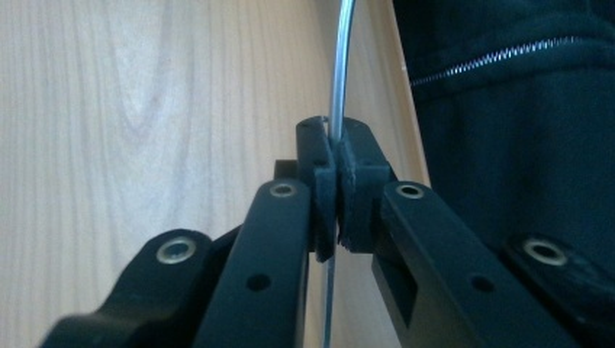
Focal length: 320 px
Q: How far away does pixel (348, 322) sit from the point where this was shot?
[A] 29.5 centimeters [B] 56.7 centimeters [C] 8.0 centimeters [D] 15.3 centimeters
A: D
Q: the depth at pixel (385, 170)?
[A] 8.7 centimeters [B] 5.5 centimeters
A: A
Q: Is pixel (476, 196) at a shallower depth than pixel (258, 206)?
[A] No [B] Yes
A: A
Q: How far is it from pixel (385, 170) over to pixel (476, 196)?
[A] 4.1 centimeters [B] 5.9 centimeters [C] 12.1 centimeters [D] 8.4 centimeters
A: C
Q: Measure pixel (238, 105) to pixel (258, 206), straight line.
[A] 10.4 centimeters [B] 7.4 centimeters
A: A
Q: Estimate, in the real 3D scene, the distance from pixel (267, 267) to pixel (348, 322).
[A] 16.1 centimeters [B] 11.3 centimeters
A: B
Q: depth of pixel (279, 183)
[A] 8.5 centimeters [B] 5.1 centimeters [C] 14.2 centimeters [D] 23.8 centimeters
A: A
